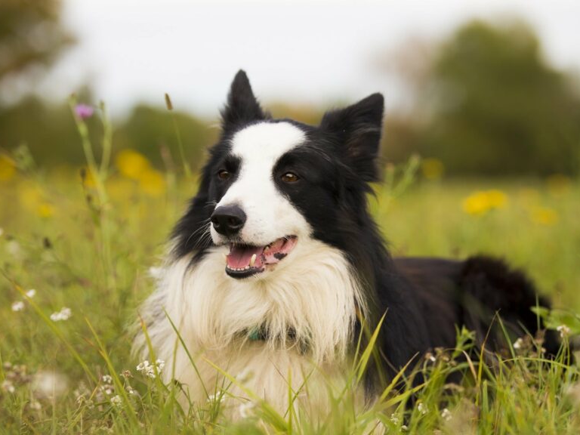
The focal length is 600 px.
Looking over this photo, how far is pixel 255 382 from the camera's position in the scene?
278 cm

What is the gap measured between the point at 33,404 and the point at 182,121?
20.4 meters

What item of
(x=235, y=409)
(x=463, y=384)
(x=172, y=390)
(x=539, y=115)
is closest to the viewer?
(x=172, y=390)

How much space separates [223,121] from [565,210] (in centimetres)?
495

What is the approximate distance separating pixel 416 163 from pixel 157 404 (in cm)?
229

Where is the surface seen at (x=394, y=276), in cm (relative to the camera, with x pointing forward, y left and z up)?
(316, -55, -31)

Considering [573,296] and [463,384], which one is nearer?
[463,384]

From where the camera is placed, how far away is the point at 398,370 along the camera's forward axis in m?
2.85

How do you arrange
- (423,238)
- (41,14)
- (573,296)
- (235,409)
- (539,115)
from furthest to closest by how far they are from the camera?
(539,115) → (41,14) → (423,238) → (573,296) → (235,409)

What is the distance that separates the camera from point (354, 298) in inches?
113

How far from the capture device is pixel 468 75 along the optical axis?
101ft

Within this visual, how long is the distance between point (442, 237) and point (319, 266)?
12.9 feet

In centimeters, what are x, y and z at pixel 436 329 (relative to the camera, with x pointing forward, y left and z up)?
(337, -82, -63)

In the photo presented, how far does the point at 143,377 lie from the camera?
8.55 ft

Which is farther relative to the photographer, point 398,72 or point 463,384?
point 398,72

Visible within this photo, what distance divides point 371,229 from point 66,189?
7.27 m

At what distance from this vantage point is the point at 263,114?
3.46 metres

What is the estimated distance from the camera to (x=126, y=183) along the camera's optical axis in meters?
7.69

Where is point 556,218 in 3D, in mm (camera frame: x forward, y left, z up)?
(7004, -3106, -13)

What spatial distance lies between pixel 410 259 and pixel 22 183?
7.08 meters

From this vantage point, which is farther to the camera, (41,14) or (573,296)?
(41,14)

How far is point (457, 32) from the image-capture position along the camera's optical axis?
3207cm

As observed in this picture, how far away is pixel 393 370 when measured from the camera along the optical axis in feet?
9.30
